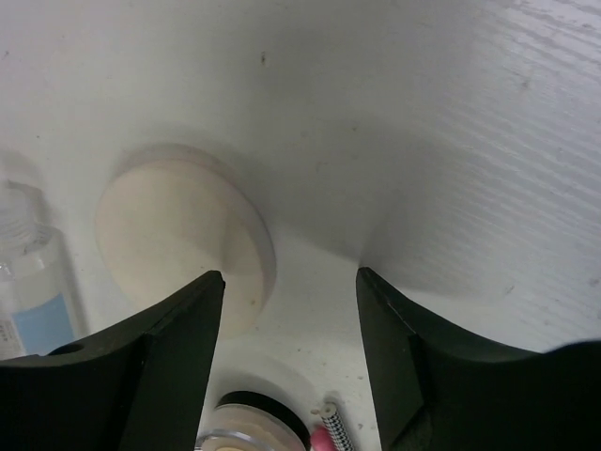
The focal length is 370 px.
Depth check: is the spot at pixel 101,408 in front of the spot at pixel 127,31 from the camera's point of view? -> yep
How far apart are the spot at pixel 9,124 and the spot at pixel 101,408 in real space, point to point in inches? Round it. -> approx 7 in
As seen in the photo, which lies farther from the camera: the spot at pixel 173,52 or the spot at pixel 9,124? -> I think the spot at pixel 9,124.
